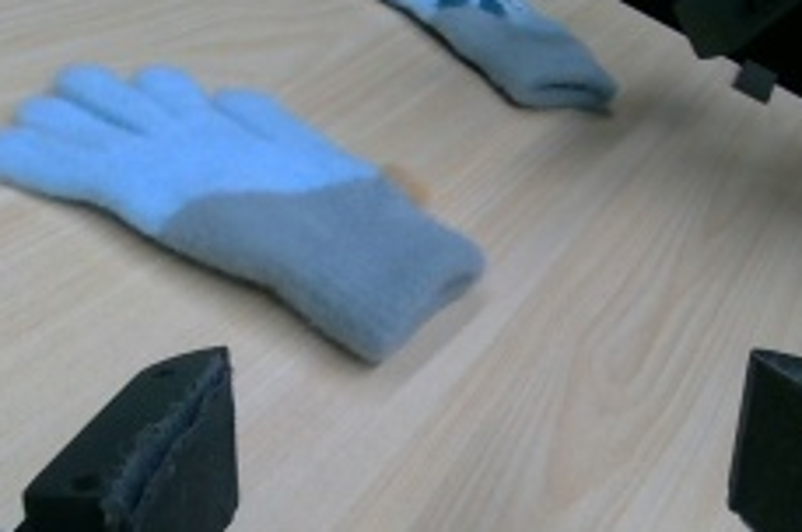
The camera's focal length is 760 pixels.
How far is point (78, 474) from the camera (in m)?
0.067
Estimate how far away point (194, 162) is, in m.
0.209
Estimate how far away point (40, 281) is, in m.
0.181
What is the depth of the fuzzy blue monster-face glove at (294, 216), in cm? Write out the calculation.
Physical span ≈ 13.3 cm
Opposite edges: (45, 95), (458, 296)
Span in the image = √((458 − 45)² + (296 − 95)²) = 459 px
Distance = focal length × physical span / span in the image = 760 × 13.3 / 459 = 22.0 cm
